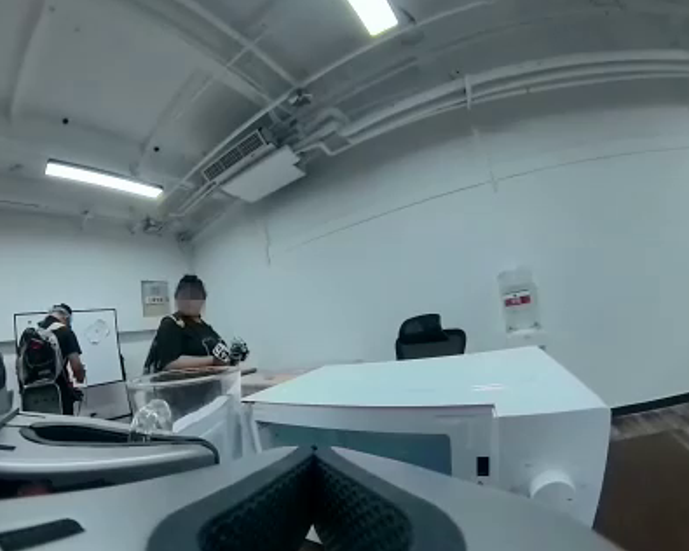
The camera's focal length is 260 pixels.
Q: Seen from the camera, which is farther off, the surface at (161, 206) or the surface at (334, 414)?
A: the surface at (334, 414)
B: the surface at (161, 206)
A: B
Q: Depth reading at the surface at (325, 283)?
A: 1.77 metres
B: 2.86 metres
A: B
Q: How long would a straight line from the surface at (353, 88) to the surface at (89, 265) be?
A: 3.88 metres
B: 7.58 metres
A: A
